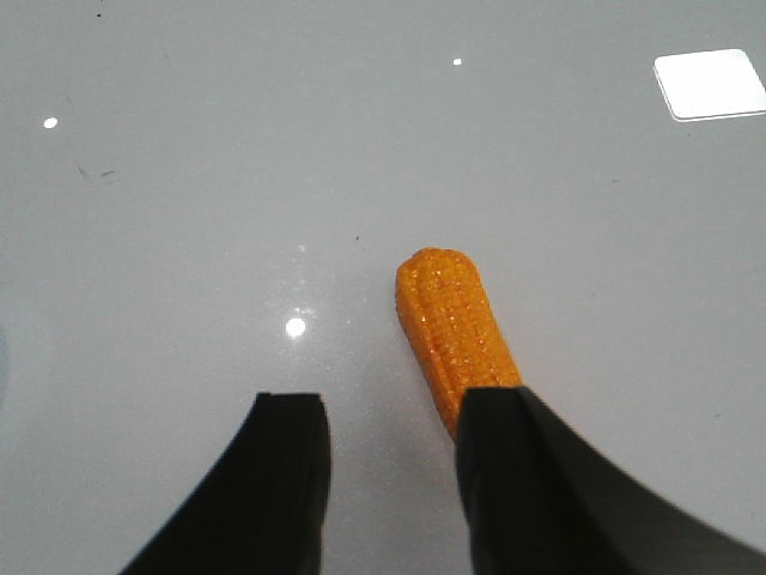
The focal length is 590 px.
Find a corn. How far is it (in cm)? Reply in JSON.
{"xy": [443, 304], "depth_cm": 28.7}
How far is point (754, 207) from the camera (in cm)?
34.6
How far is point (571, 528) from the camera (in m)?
0.079
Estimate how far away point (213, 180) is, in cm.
41.6
